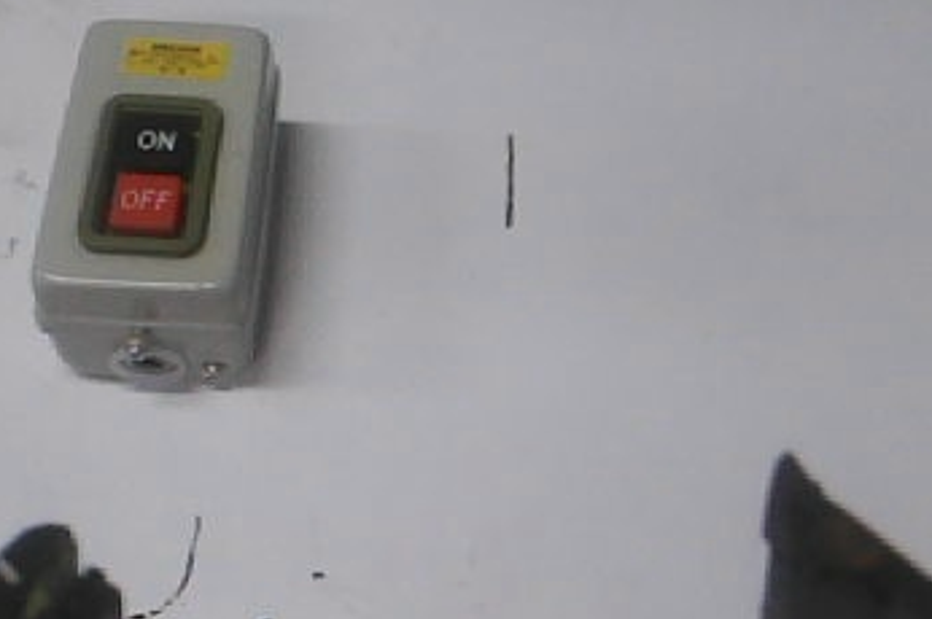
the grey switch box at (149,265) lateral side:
Left.
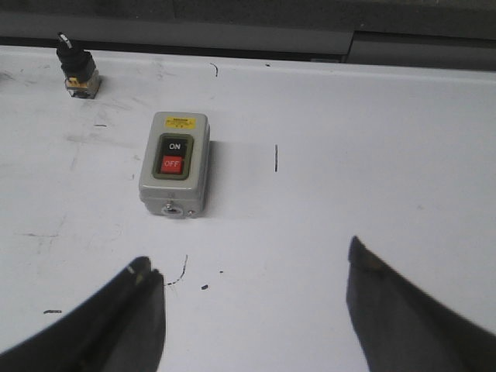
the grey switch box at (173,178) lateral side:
Left.
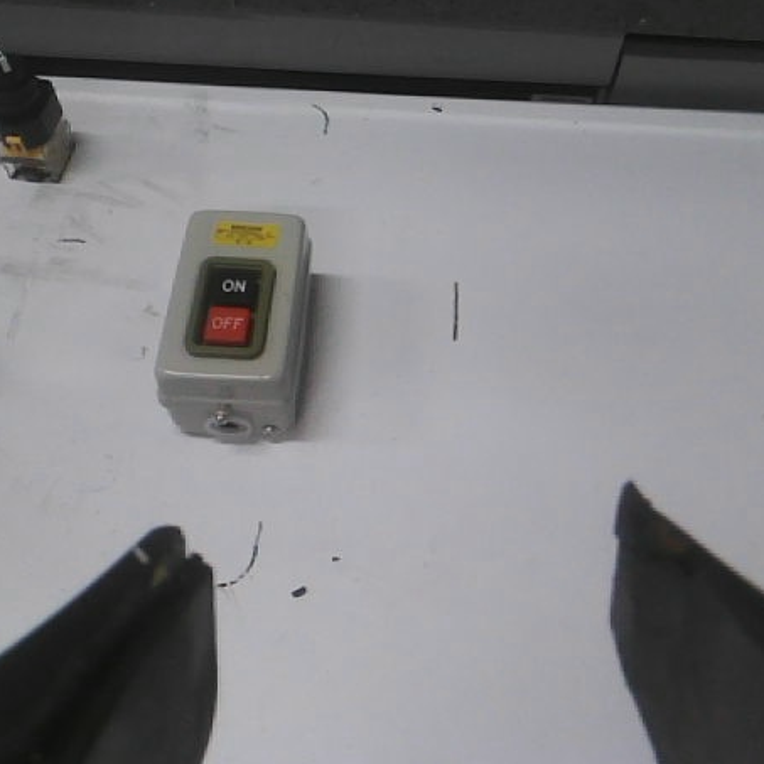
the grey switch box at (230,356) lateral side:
Left.
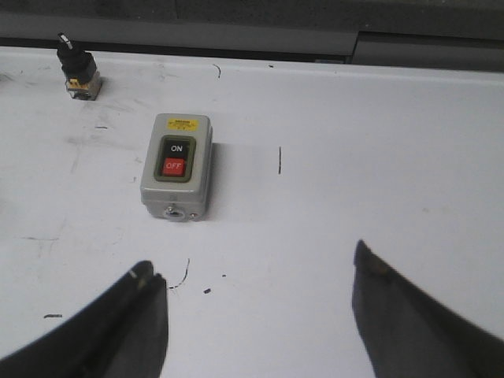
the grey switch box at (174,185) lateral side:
Left.
